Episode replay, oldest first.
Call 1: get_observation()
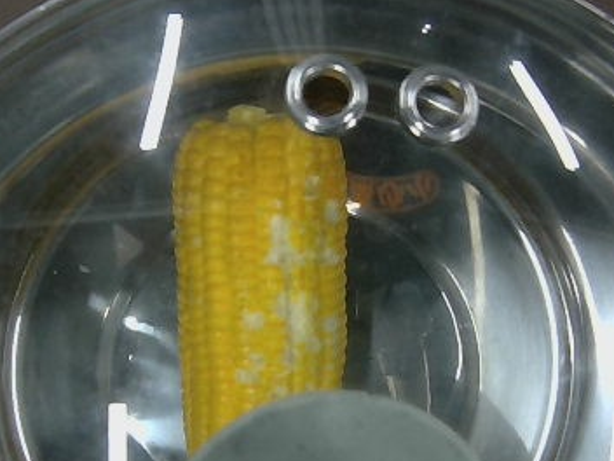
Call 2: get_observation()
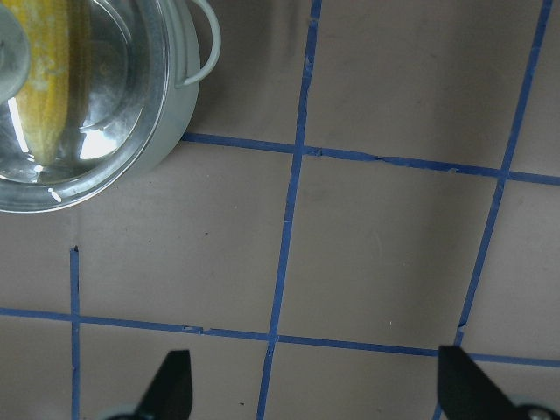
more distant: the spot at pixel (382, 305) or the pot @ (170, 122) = the spot at pixel (382, 305)
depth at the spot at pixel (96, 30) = 37.0 centimetres
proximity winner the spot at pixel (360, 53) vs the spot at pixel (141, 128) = the spot at pixel (141, 128)
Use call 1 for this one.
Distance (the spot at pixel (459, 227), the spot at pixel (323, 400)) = 12.3 centimetres
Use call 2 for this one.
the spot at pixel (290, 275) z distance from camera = 49.0 centimetres
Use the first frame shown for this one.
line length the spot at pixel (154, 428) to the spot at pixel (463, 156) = 13.8 centimetres
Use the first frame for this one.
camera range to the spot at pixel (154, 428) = 27.5 centimetres
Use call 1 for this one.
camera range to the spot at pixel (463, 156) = 23.7 centimetres
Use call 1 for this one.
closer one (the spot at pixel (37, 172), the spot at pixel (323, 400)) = the spot at pixel (323, 400)
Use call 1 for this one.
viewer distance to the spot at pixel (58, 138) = 19.8 centimetres
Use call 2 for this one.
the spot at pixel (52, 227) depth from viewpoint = 46.9 centimetres
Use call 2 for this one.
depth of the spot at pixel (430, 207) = 47.1 centimetres
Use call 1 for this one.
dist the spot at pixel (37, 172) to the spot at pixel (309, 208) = 7.3 centimetres
